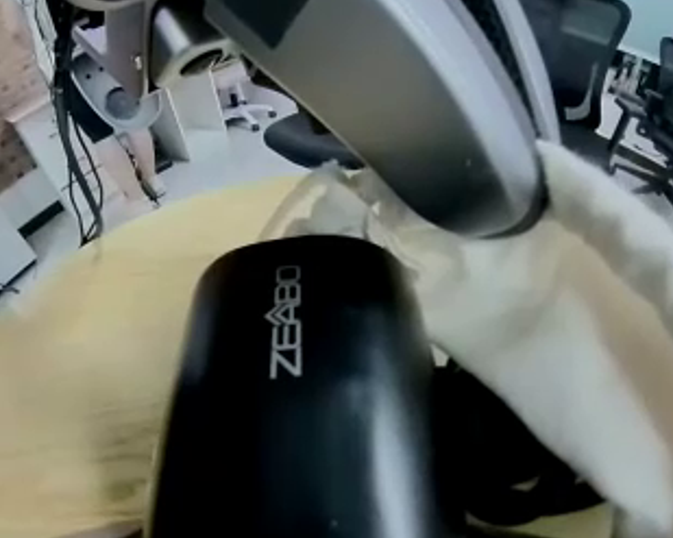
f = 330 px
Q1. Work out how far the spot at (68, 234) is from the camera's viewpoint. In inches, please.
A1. Looks like 62.3 in.

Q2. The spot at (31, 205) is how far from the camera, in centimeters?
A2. The camera is 159.8 cm from the spot at (31, 205).

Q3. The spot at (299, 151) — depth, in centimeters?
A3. It's 102.2 cm away.

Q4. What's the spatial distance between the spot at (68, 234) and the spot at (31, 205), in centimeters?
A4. About 39.1 cm.

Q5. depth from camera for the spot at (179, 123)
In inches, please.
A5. Around 77.1 in.

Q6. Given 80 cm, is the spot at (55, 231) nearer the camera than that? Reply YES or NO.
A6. NO

